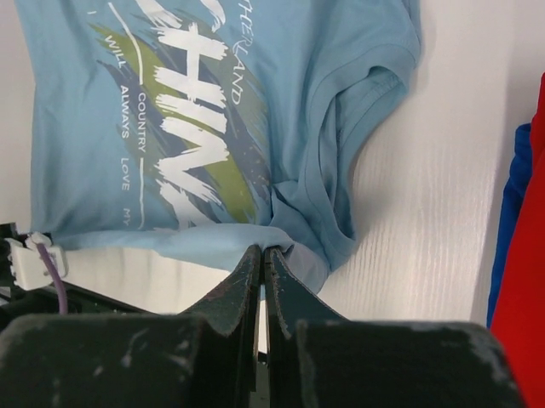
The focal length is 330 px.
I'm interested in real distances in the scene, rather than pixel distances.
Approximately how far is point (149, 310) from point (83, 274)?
0.145 meters

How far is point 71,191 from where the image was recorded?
50.8cm

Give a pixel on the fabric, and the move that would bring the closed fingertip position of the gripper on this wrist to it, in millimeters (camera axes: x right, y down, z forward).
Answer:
(171, 127), offset (-118, -116, 253)

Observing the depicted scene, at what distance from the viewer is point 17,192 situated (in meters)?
0.584

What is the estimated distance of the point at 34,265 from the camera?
0.391 metres

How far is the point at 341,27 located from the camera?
29.5 cm

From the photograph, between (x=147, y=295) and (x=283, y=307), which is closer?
(x=283, y=307)

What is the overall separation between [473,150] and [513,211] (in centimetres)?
5.5

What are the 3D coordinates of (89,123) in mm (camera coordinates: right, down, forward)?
(-261, -119, 472)

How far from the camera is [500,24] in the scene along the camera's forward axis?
9.70 inches

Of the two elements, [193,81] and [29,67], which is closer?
[193,81]

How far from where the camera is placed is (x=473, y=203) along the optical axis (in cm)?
26.7

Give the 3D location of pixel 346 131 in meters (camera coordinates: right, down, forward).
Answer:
(0.067, -0.069, 0.302)

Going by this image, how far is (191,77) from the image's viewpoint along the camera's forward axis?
1.251ft

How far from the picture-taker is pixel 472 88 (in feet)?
0.849

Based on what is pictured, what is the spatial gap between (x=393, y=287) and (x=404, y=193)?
0.087 m

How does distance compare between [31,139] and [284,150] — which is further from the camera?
[31,139]

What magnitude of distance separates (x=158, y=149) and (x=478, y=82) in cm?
34.2
